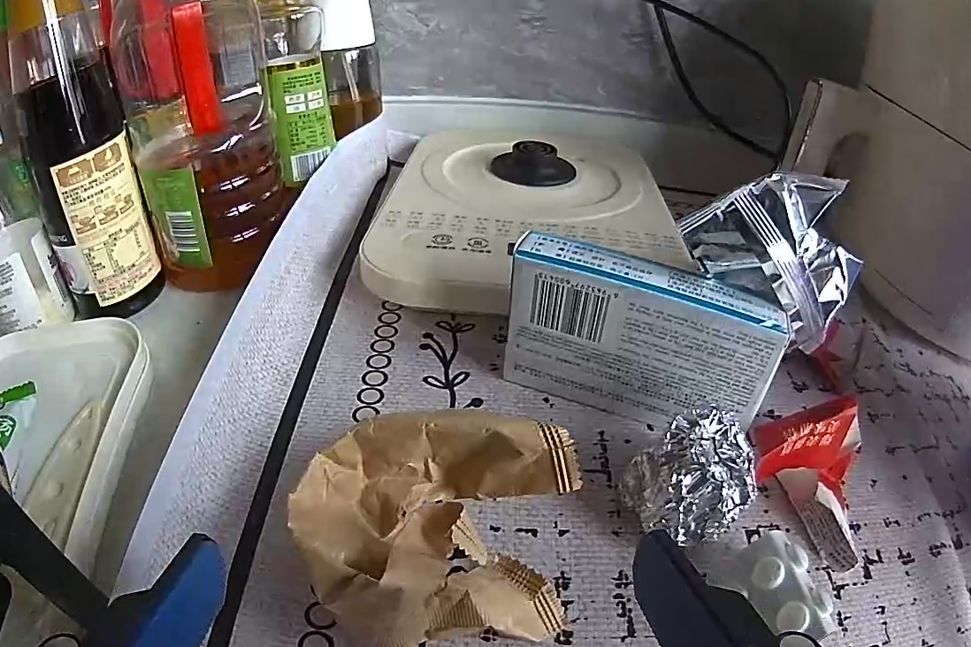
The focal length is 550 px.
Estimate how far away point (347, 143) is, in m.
0.340
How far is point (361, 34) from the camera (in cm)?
31.1
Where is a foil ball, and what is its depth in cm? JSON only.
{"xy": [689, 483], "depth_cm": 15.6}
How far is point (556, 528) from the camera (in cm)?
18.1
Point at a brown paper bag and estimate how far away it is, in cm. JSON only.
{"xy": [374, 471], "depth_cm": 17.3}
